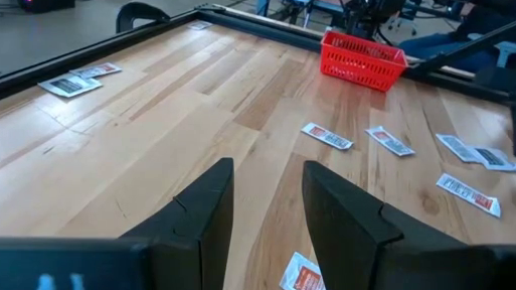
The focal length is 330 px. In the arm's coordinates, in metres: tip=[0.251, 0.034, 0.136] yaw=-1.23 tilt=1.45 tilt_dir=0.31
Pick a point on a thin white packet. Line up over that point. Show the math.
Thin white packet: pixel (485, 202)
Where the gripper would land: below the image
Offset right in the image ~ 0.287 m
Offset up in the image ~ 0.189 m
Image right, in the arm's axes = (cos(yaw), sin(yaw)) = (cos(-1.23), sin(-1.23)) = (0.334, -0.942)
Image up, in the arm's axes = (-sin(yaw), cos(yaw)) = (0.942, 0.334)
Move = offset right * image right + offset up * image up = 0.287 * (0.334, -0.942) + 0.189 * (0.942, 0.334) = (0.274, -0.207) m
Target = tip + move = (0.251, 0.034) + (0.274, -0.207) = (0.525, -0.173) m
Length of the move = sqrt(0.274**2 + (-0.207)**2) = 0.343 m
Lined up already (within 0.02 m)? 0.343 >= 0.02, so no
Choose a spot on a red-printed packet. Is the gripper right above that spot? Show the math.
Red-printed packet: pixel (301, 282)
Where the gripper would land: below the image
Offset right in the image ~ 0.059 m
Offset up in the image ~ 0.069 m
Image right, in the arm's axes = (cos(yaw), sin(yaw)) = (cos(-1.23), sin(-1.23)) = (0.334, -0.942)
Image up, in the arm's axes = (-sin(yaw), cos(yaw)) = (0.942, 0.334)
Move = offset right * image right + offset up * image up = 0.059 * (0.334, -0.942) + 0.069 * (0.942, 0.334) = (0.085, -0.033) m
Target = tip + move = (0.251, 0.034) + (0.085, -0.033) = (0.336, 0.001) m
Length of the move = sqrt(0.085**2 + (-0.033)**2) = 0.091 m
Lined up (within 0.02 m)? 0.091 >= 0.02, so no
